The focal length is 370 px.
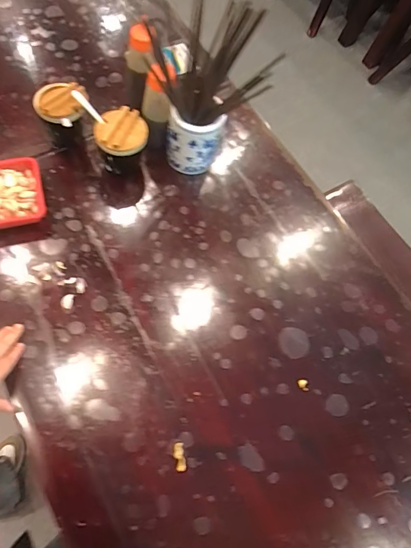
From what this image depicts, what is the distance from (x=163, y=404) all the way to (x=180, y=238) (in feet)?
0.93

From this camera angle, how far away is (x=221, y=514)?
1.727 feet

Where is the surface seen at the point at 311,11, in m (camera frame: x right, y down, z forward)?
(0.536, -1.363, 1.986)

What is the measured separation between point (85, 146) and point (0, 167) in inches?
6.52

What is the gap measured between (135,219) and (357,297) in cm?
41.8

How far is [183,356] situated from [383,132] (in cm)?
173.2

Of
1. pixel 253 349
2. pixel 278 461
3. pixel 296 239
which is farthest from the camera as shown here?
pixel 296 239

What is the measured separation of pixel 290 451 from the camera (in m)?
0.57

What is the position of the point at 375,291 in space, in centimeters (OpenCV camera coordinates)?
(29.3, 2.9, 69.5)

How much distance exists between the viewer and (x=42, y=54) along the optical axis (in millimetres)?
785

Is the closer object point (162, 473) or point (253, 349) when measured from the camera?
point (162, 473)

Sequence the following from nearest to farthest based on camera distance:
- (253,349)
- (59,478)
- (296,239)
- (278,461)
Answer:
(59,478), (278,461), (253,349), (296,239)

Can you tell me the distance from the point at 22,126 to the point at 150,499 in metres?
0.69

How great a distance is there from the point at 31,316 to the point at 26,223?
0.522 ft

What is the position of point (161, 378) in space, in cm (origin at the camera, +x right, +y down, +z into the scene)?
(-7.2, 16.2, 57.7)

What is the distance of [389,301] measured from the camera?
686mm

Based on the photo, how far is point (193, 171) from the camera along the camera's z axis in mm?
723

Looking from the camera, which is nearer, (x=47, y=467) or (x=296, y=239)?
(x=47, y=467)

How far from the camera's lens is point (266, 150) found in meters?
0.77

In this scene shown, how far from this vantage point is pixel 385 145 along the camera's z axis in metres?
1.86

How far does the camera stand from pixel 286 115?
5.733ft

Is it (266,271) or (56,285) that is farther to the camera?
(266,271)

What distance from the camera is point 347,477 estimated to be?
57.6 centimetres
